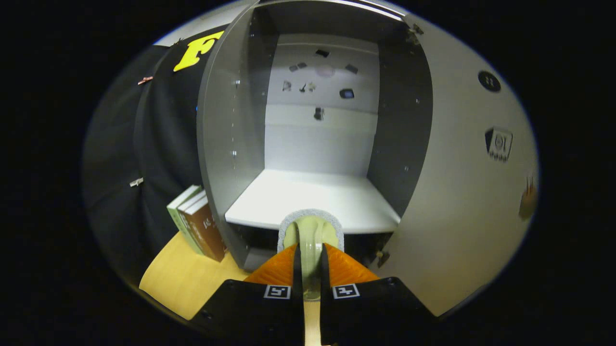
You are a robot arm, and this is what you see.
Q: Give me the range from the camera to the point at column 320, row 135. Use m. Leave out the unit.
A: 0.479
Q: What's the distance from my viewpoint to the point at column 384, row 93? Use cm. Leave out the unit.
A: 36.9
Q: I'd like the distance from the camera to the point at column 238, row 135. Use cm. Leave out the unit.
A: 29.3
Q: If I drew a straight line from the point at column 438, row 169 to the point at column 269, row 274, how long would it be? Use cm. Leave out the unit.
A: 27.0
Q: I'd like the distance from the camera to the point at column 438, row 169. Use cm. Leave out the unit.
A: 19.0
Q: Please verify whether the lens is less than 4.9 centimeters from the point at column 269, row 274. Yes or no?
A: no
